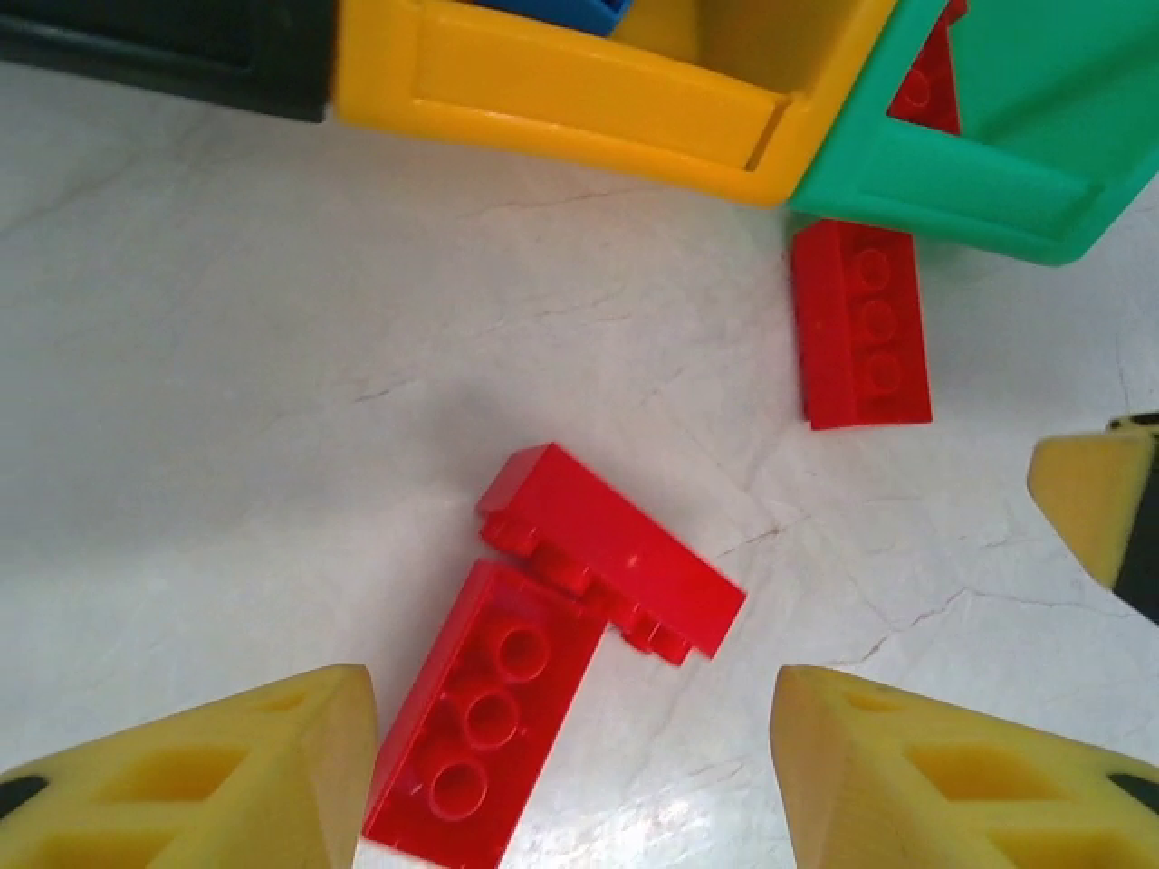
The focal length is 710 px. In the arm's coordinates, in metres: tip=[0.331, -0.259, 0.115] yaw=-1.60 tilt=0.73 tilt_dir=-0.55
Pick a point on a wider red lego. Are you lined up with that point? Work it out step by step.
Wider red lego: at (855, 272)
Spot straight below the gripper: (439, 641)
Error right in the image ≈ 0.121 m
Error up in the image ≈ 0.102 m
Image right, in the arm's axes = (cos(yaw), sin(yaw)) = (cos(-1.60), sin(-1.60)) = (-0.029, -1.000)
Image up, in the arm's axes = (-sin(yaw), cos(yaw)) = (1.000, -0.029)
Move = error right × image right + error up × image up = 0.121 × (-0.029, -1.000) + 0.102 × (1.000, -0.029) = (0.098, -0.124) m
New position = tip + move = (0.331, -0.259) + (0.098, -0.124) = (0.429, -0.383) m
Length of the move = √(0.098² + (-0.124)²) = 0.158 m
Lined up (within 0.02 m)? 0.158 ≥ 0.02, so no
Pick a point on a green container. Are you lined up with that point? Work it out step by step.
Green container: at (1056, 149)
Spot straight below the gripper: (439, 641)
Error right in the image ≈ 0.202 m
Error up in the image ≈ 0.152 m
Image right, in the arm's axes = (cos(yaw), sin(yaw)) = (cos(-1.60), sin(-1.60)) = (-0.029, -1.000)
Image up, in the arm's axes = (-sin(yaw), cos(yaw)) = (1.000, -0.029)
Move = error right × image right + error up × image up = 0.202 × (-0.029, -1.000) + 0.152 × (1.000, -0.029) = (0.146, -0.206) m
New position = tip + move = (0.331, -0.259) + (0.146, -0.206) = (0.477, -0.465) m
Length of the move = √(0.146² + (-0.206)²) = 0.252 m
Lined up (within 0.02 m)? 0.252 ≥ 0.02, so no
